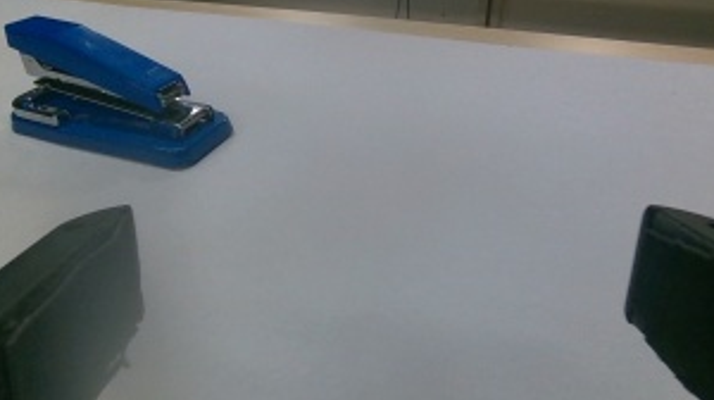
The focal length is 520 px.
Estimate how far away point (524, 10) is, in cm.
140.6
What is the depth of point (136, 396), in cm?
16.0
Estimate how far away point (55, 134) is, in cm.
28.7
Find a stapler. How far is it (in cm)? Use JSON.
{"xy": [105, 103], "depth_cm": 28.1}
